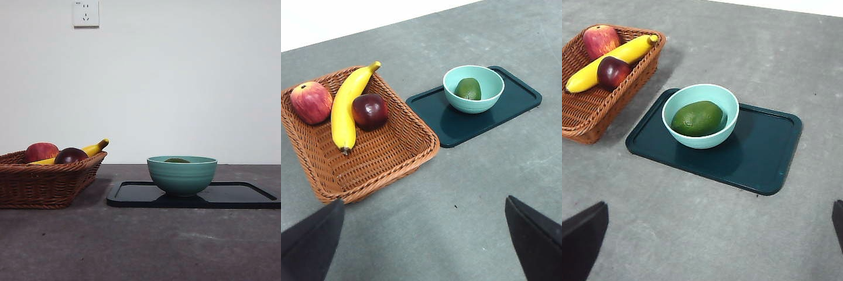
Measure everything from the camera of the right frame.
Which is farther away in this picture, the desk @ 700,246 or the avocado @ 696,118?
the avocado
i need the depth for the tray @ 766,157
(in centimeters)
46.8 centimeters
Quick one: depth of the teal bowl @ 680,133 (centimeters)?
47.1 centimeters
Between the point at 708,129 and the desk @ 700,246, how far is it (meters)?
0.171 meters
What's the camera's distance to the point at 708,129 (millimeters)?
469 millimeters
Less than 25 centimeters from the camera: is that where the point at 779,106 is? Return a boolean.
false
